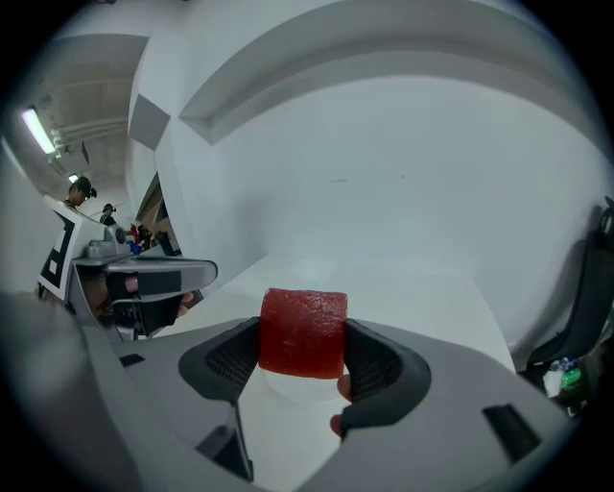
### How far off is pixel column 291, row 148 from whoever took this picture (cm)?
39.7 cm

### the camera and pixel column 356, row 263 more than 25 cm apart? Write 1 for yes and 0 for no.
1

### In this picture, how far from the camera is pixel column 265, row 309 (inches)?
3.8 in

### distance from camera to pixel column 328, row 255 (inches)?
19.4 in

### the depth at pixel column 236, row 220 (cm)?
65.6 cm

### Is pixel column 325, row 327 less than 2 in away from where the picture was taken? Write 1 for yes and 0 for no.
0

